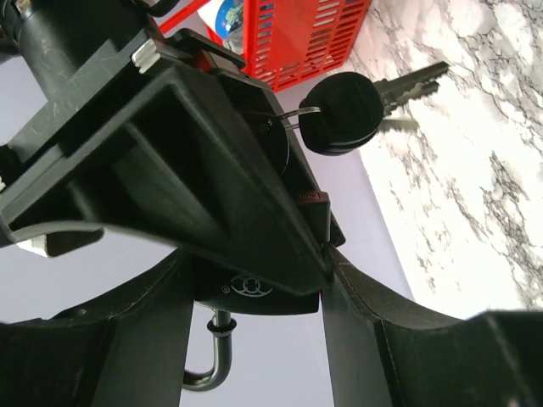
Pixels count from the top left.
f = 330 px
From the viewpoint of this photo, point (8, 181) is 12.1 cm away.
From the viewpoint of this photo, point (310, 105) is 13.7 cm away.
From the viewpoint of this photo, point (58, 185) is 11.5 cm away.
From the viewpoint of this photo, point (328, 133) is 13.5 cm away.
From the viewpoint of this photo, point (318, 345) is 67.2 cm away.
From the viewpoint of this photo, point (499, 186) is 42.3 cm away.
